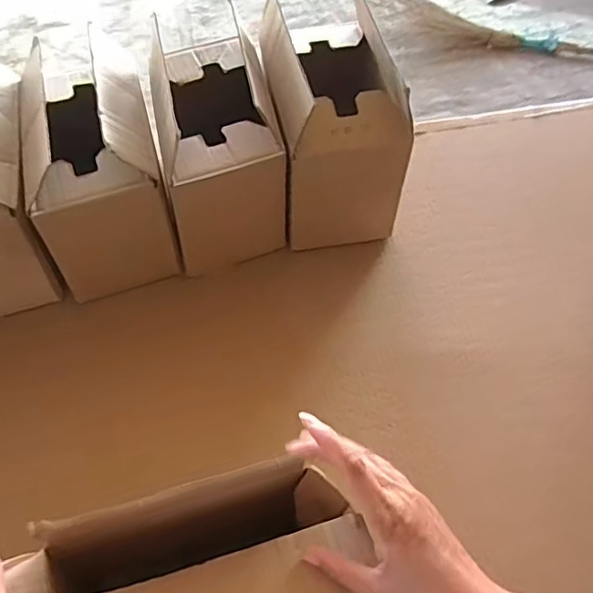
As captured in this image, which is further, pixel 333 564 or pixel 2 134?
pixel 2 134

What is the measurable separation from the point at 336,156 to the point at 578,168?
14.98 inches

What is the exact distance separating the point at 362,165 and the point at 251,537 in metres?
0.401

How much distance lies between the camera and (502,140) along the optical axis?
2.679 feet

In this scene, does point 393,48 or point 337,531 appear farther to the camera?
point 393,48

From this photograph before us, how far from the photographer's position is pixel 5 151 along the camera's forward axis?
1.850 feet

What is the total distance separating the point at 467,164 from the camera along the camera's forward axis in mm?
783

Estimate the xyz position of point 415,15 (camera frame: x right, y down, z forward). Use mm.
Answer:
(501, -1187, 2357)

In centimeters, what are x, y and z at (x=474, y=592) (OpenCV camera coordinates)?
(10.3, 17.1, 32.9)

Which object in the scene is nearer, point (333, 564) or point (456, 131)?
point (333, 564)

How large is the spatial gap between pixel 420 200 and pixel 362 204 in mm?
114

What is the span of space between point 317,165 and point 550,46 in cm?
220.0

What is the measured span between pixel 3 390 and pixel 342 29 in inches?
24.10

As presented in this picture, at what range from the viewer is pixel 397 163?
2.050 ft

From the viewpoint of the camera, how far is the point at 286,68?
23.23 inches

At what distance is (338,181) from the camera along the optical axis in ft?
2.102

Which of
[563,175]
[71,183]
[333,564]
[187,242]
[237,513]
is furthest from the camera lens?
[563,175]

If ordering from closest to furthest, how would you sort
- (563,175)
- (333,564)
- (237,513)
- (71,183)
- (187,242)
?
(333,564) → (237,513) → (71,183) → (187,242) → (563,175)

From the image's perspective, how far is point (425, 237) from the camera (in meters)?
0.713

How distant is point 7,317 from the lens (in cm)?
66.1

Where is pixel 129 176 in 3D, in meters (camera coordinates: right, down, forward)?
(-0.171, -0.122, 0.561)

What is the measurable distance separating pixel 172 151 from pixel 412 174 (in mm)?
359

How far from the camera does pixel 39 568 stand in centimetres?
36.8
